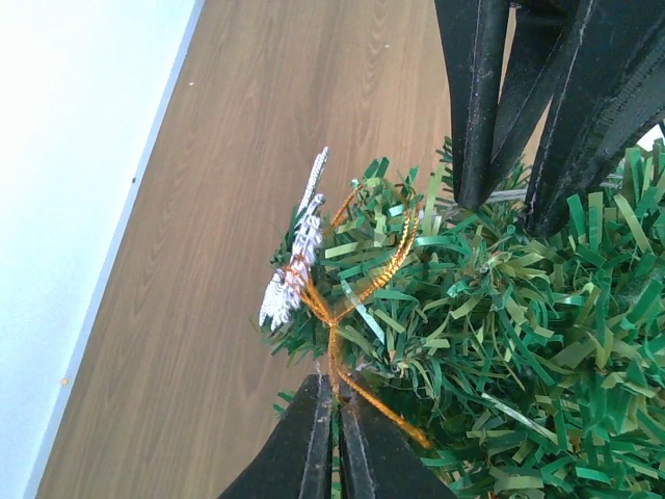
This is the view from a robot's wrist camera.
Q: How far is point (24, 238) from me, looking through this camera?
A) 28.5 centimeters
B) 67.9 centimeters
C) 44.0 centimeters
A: C
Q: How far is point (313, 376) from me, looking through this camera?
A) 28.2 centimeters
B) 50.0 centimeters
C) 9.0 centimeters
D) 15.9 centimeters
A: C
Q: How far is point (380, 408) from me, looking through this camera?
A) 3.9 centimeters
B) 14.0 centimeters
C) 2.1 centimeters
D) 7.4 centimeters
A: D
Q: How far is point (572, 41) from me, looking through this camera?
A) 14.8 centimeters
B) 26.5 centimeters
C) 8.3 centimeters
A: C
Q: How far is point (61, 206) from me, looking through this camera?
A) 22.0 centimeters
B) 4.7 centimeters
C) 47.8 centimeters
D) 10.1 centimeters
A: C
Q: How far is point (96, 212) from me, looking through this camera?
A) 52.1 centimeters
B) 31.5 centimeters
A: A
